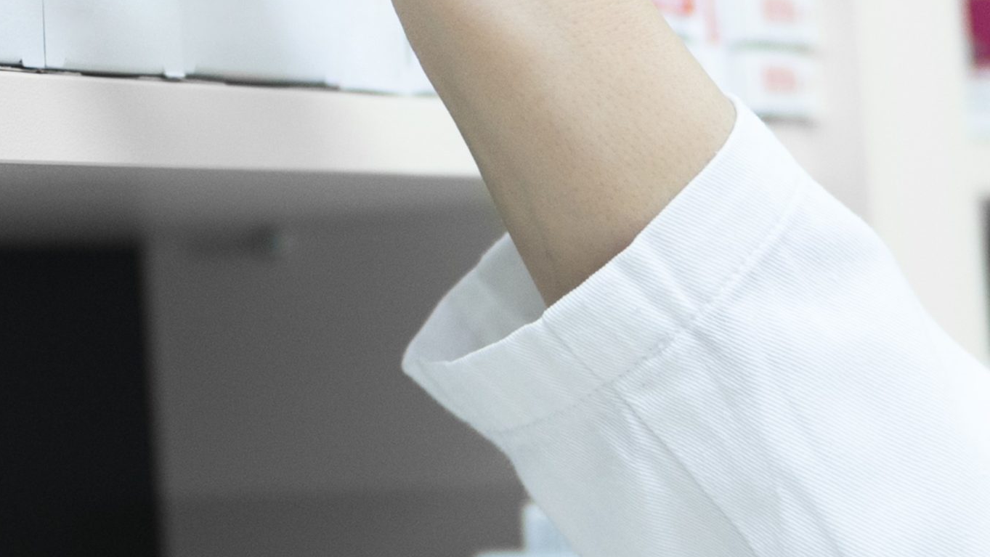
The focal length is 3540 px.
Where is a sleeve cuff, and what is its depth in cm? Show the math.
Pixel: (615, 303)
Edge pixels: (433, 396), (805, 173)
Span in the image = √((805 − 433)² + (396 − 173)²) = 434 px
Physical span ≈ 8.8 cm
Distance from the camera = focal length × physical span ÷ span in the image = 3540 × 8.8 ÷ 434 = 71.8 cm
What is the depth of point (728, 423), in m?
0.720
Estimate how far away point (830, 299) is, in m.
0.724
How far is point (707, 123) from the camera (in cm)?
72.6
